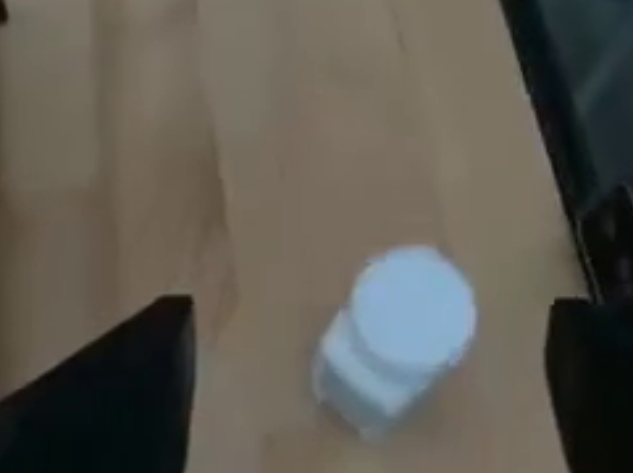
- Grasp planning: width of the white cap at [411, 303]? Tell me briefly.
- Close to 1.6 in.
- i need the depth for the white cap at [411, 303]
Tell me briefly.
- 10.5 in.
